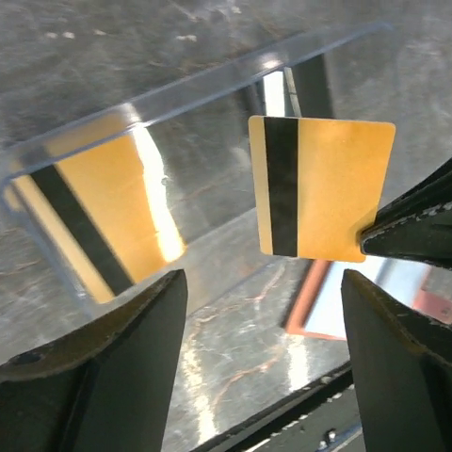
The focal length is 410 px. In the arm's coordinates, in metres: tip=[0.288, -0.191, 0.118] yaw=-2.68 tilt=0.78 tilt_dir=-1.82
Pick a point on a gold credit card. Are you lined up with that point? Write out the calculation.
Gold credit card: at (319, 157)
Spot straight below the gripper: (166, 212)
Error right in the picture ≈ 0.028 m
Error up in the picture ≈ 0.041 m
Picture right, in the arm's axes = (cos(yaw), sin(yaw)) = (cos(-2.68), sin(-2.68)) = (-0.895, -0.445)
Picture up, in the arm's axes = (-sin(yaw), cos(yaw)) = (0.445, -0.895)
Move = error right × picture right + error up × picture up = 0.028 × (-0.895, -0.445) + 0.041 × (0.445, -0.895) = (-0.007, -0.049) m
New position = tip + move = (0.288, -0.191) + (-0.007, -0.049) = (0.281, -0.240) m
Length of the move = √((-0.007)² + (-0.049)²) = 0.049 m
Lined up (within 0.02 m)? 0.049 ≥ 0.02, so no
